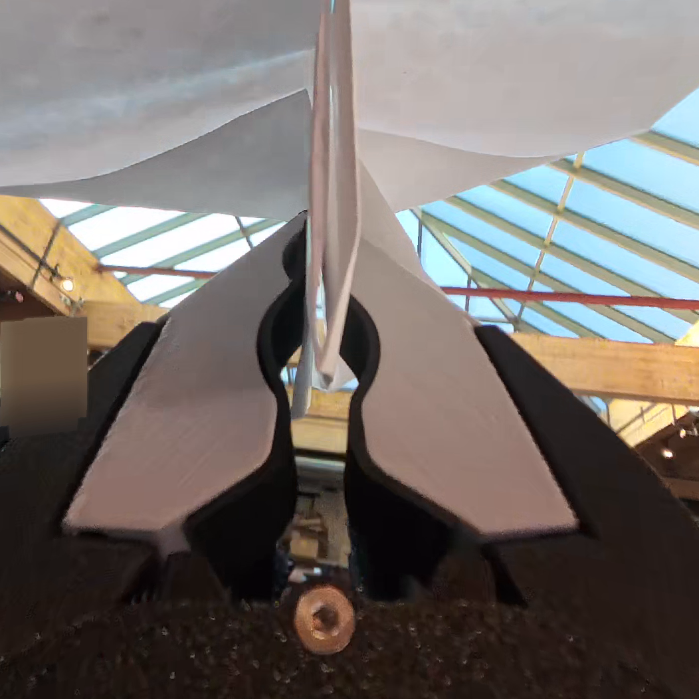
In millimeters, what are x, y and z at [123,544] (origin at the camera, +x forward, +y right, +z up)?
(65, -27, -22)

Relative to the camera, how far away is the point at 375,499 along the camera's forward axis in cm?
7.4

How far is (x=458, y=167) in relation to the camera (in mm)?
134

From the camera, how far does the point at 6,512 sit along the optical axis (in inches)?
2.62

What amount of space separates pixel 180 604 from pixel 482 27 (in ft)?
0.301

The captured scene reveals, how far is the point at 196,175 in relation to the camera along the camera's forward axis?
0.364 feet

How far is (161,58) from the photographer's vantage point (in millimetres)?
78

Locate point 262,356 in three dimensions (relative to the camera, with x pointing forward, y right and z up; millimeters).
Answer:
(90, -15, 0)

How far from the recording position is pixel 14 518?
6.6 centimetres

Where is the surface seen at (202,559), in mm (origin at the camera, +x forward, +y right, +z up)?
(63, -17, -23)

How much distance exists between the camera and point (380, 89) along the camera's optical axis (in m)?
0.100

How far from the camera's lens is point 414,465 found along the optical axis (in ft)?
0.245

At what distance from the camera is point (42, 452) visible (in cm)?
7.3
